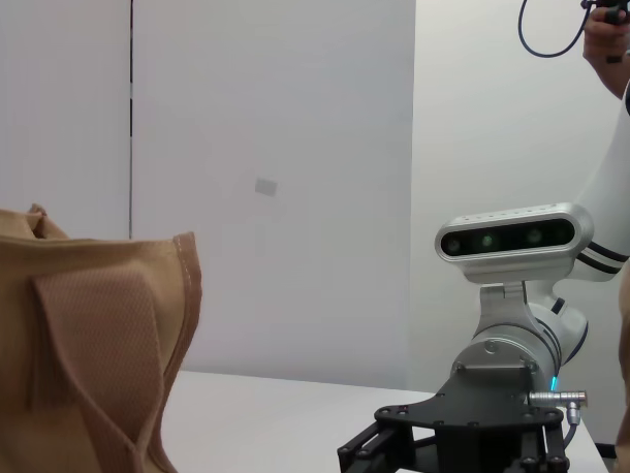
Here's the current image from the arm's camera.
Query: I'd like the distance from the camera to the point at <17, 86>.
Options: 336 mm | 664 mm
Result: 664 mm
Query: How far does the camera sit from the point at <46, 86>?
Options: 710 mm | 452 mm
Result: 710 mm
Query: Is the point at <538, 64> farther from the camera than the point at <368, 406>, or is it the other way around?
Options: the point at <368, 406> | the point at <538, 64>
Result: the point at <538, 64>
Query: I'd like to know the distance between the point at <46, 86> and the point at <339, 203>.
Options: 590 mm | 918 mm | 1426 mm | 380 mm
Result: 380 mm
Query: What is the true 3D distance from the point at <368, 406> to the point at <164, 150>?
Options: 859 mm | 3300 mm | 438 mm | 1684 mm
Result: 438 mm
Query: What depth would a depth sensor at the camera report for the point at <339, 203>?
Options: 1278 mm | 563 mm | 374 mm | 848 mm
Result: 848 mm
Query: Looking at this photo, what's the depth of the point at <164, 150>?
Options: 1536 mm | 2704 mm | 873 mm | 4761 mm
Result: 873 mm
